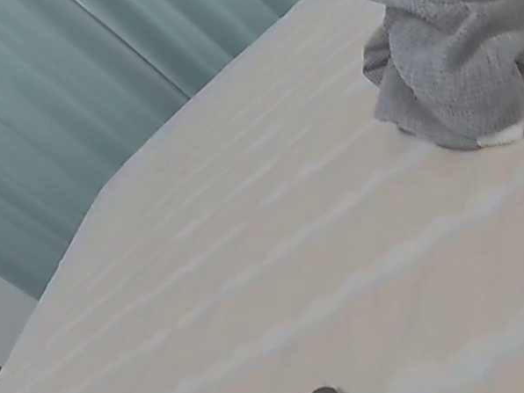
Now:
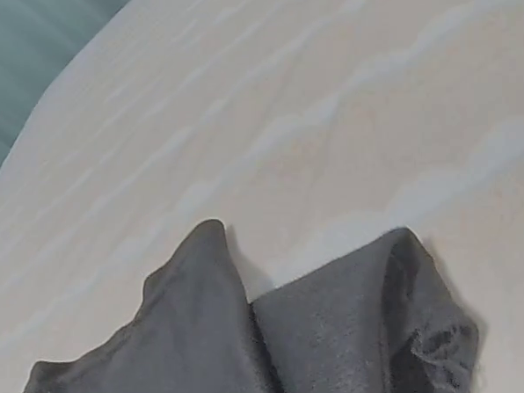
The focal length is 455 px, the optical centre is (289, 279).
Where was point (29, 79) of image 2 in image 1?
[84, 175]
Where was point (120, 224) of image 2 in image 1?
out of view
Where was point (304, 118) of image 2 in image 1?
[450, 372]
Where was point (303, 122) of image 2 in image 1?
[450, 378]
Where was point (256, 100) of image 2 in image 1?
[378, 320]
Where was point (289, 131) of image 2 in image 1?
[433, 386]
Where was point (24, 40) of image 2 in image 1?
[79, 138]
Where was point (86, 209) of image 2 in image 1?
[171, 390]
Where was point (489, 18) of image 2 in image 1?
out of view
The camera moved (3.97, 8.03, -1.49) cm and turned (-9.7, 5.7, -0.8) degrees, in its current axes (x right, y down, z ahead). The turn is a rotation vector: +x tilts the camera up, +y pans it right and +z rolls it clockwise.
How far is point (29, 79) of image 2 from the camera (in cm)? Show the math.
In image 1: (84, 175)
Lens distortion: too large to triangulate
Depth ≈ 170.2 cm
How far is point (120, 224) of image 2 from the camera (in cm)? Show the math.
In image 1: out of view, so can't triangulate
Depth ≈ 27.7 cm
